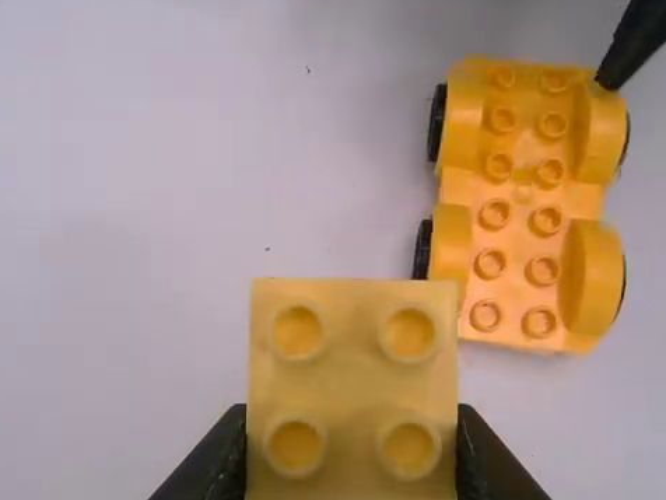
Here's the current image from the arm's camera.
the yellow block @ column 353, row 380 camera depth: 3.3 in
the spot at pixel column 136, row 328 depth (from camera): 7.6 in
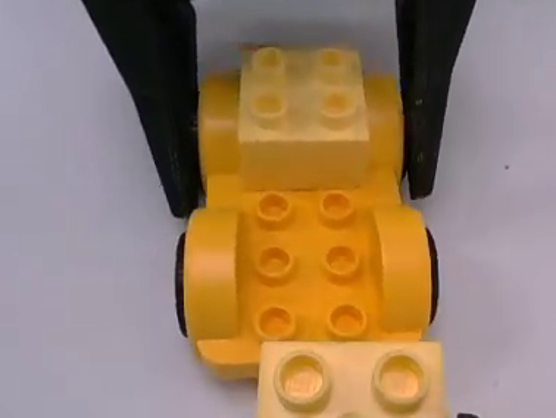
the spot at pixel column 227, row 150 camera depth: 6.1 in
the spot at pixel column 375, row 13 depth (from camera): 9.2 in
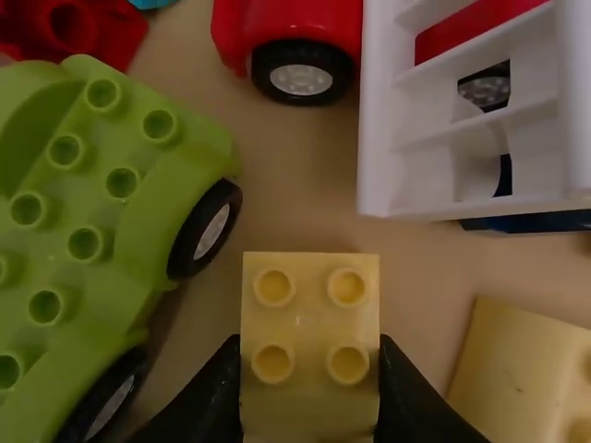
the spot at pixel column 335, row 297 camera depth: 3.3 in
the spot at pixel column 508, row 281 depth (from camera): 4.0 in
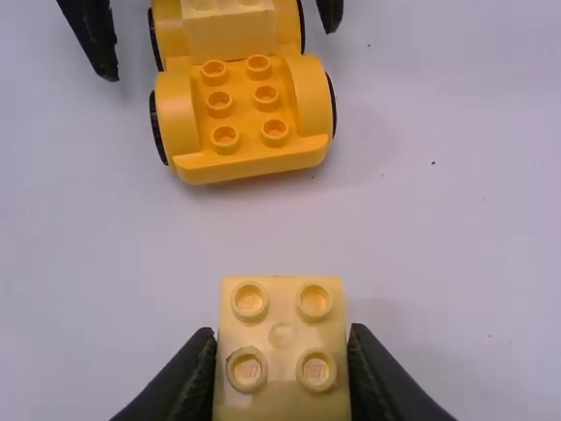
the loose pale-yellow block @ column 280, row 355 camera depth: 3.5 in
the spot at pixel column 236, row 372 depth (from camera): 3.5 in
